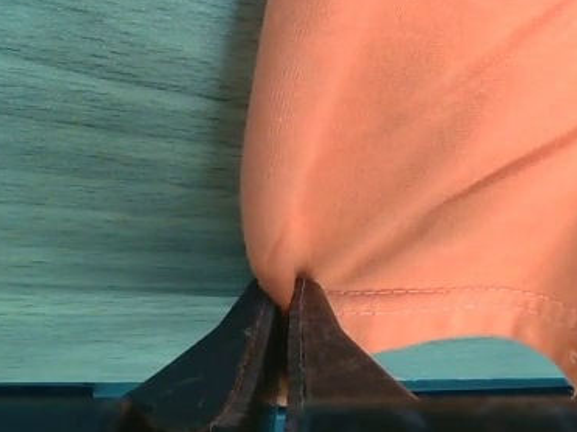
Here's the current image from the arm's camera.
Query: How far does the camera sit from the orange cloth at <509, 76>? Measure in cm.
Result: approx. 11.6 centimetres
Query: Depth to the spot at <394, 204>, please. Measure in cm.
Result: approx. 13.1 centimetres
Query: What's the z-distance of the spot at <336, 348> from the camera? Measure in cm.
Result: approx. 9.7 centimetres
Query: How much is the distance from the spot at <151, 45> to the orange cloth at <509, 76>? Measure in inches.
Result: approx. 2.6 inches
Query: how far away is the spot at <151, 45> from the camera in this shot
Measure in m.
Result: approx. 0.099 metres
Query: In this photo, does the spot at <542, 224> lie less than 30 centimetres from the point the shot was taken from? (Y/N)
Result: Y
